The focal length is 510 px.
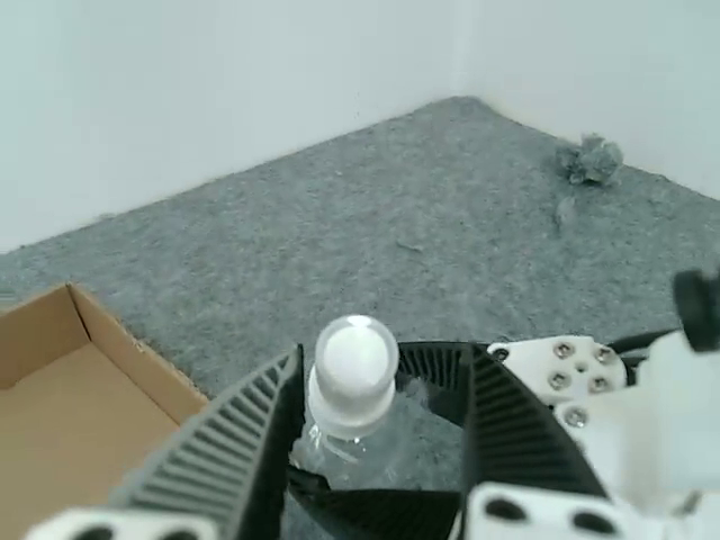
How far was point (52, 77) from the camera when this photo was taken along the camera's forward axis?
404 millimetres

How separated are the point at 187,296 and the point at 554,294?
0.31 metres

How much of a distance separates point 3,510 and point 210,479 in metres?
0.27

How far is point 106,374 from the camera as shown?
0.35 m

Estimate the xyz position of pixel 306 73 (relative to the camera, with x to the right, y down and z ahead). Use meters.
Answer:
(-0.059, -0.225, 0.576)

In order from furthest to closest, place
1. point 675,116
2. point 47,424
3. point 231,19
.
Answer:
point 675,116 > point 231,19 > point 47,424

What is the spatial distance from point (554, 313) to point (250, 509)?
0.38m

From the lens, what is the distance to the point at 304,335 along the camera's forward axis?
38.5 cm

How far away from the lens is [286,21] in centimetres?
52.5

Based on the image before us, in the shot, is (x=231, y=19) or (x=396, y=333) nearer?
(x=396, y=333)

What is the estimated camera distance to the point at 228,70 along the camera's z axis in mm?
508

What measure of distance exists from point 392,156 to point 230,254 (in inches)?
10.28

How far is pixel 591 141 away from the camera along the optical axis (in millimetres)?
569

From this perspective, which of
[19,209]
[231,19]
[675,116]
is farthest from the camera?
[675,116]

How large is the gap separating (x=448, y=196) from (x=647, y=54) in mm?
284

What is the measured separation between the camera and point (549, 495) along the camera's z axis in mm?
72

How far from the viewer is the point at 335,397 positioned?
131 mm

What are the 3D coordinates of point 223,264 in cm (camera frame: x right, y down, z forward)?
(-11.9, -0.6, 44.6)

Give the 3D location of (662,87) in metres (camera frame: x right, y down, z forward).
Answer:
(0.346, -0.211, 0.581)

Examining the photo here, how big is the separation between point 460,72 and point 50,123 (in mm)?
572

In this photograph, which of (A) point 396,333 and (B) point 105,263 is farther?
(B) point 105,263

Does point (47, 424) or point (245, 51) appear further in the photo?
point (245, 51)

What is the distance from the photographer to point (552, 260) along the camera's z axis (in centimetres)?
47.4
